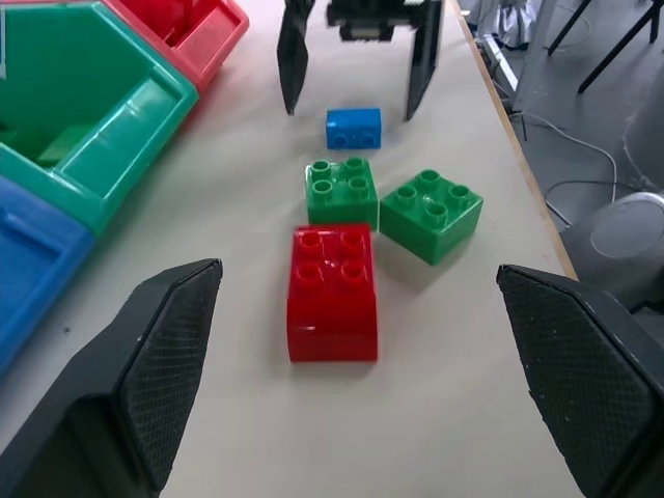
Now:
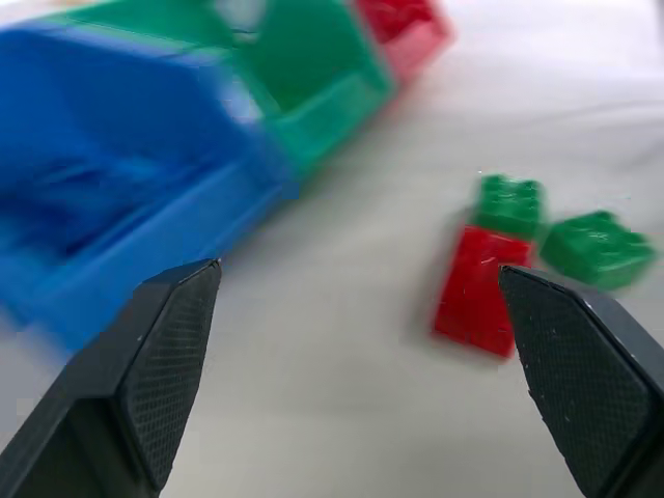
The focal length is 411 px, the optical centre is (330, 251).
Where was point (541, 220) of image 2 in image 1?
[370, 198]
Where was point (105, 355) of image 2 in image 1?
on the gripper
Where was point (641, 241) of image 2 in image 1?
[467, 191]
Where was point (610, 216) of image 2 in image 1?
[435, 174]
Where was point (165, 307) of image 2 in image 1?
on the gripper
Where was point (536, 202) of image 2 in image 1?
[363, 181]
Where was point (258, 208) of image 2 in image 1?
[54, 280]
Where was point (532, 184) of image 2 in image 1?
[353, 162]
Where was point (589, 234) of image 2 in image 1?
[419, 200]
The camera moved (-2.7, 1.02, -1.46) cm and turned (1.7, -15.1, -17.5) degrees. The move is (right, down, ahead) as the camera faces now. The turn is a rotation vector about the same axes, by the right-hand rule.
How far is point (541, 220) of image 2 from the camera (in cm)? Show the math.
In image 1: (370, 198)
Lens distortion: small
With the camera's turn undone = (370, 198) rotated by (-1.7, 15.1, 17.5) degrees = (497, 240)
Shift in x = 497 - 541 = -44 px
Pixels from centre = 497 - 330 = 167 px
Depth = (focal length * move right - pixels from centre * move ahead) / shift = (411 * (-2.7) - 167 * (-1.46)) / (-44) = (-1109.7 - (-243.82)) / (-44) = -865.88 / (-44) = 19.7 cm
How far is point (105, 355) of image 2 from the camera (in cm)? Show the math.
In image 1: it moves with the camera, so can't triangulate
Estimated depth ≈ 6.1 cm
